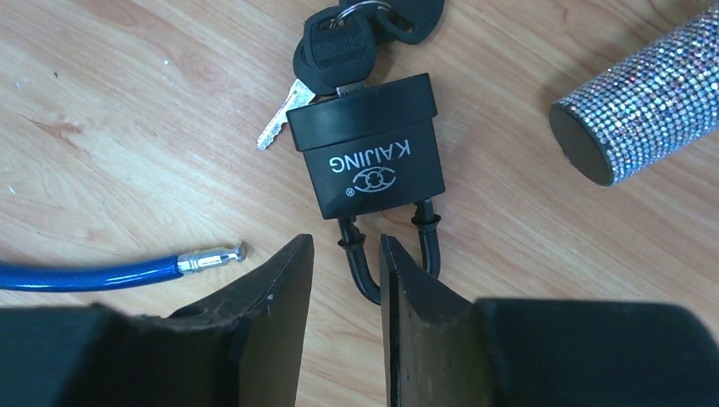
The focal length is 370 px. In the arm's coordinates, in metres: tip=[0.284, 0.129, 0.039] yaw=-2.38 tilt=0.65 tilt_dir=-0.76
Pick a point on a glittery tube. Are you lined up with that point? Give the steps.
Glittery tube: at (643, 109)
Where the gripper would land, going straight down: (344, 233)
Gap right in the picture ≈ 0.104 m
Gap up in the picture ≈ 0.053 m
Picture right, in the arm's axes = (cos(yaw), sin(yaw)) = (cos(-2.38), sin(-2.38)) = (-0.724, -0.690)
Picture up, in the arm's axes = (-sin(yaw), cos(yaw)) = (0.690, -0.724)
Move = gap right × picture right + gap up × picture up = 0.104 × (-0.724, -0.690) + 0.053 × (0.690, -0.724) = (-0.039, -0.110) m
New position = tip + move = (0.284, 0.129) + (-0.039, -0.110) = (0.245, 0.019) m
Distance to move = √((-0.039)² + (-0.110)²) = 0.117 m
Lined up (within 0.02 m)? 0.117 ≥ 0.02, so no
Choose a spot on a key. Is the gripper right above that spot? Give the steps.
Key: at (298, 97)
Where the gripper would land, going straight down: (344, 233)
Gap right in the picture ≈ -0.019 m
Gap up in the picture ≈ 0.060 m
Picture right, in the arm's axes = (cos(yaw), sin(yaw)) = (cos(-2.38), sin(-2.38)) = (-0.724, -0.690)
Picture up, in the arm's axes = (-sin(yaw), cos(yaw)) = (0.690, -0.724)
Move = gap right × picture right + gap up × picture up = -0.019 × (-0.724, -0.690) + 0.060 × (0.690, -0.724) = (0.055, -0.030) m
New position = tip + move = (0.284, 0.129) + (0.055, -0.030) = (0.339, 0.099) m
Distance to move = √(0.055² + (-0.030)²) = 0.063 m
Lined up (within 0.02 m)? 0.063 ≥ 0.02, so no
